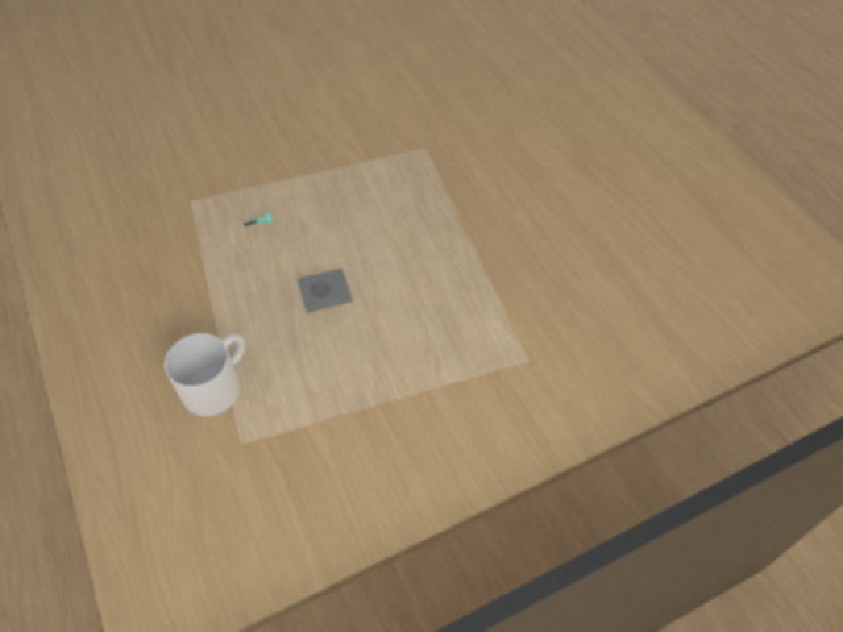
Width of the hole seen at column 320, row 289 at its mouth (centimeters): 3 cm
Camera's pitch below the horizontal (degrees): 55 degrees
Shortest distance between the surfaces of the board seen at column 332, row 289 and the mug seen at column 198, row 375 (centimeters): 11 cm
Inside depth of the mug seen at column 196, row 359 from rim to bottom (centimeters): 7 cm
